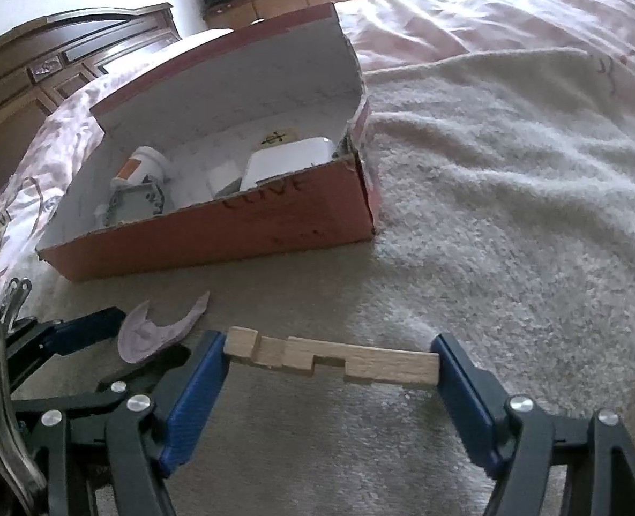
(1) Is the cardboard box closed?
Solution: No, it is open at the top.
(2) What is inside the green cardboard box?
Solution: The cardboard box is reddish, not green, and it holds a white bottle and a few other small items.
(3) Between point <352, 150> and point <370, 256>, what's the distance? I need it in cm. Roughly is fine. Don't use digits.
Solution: six centimetres
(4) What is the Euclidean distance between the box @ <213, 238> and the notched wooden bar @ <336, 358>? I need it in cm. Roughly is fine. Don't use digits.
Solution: ten centimetres
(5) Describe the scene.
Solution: A gripper with blue pads holds a notched piece of light wood above a fuzzy, pale blanket. Behind it is an open reddish cardboard box with a few small items inside, including a white bottle. Pink fabric and a dark carved wooden panel are visible in the background.
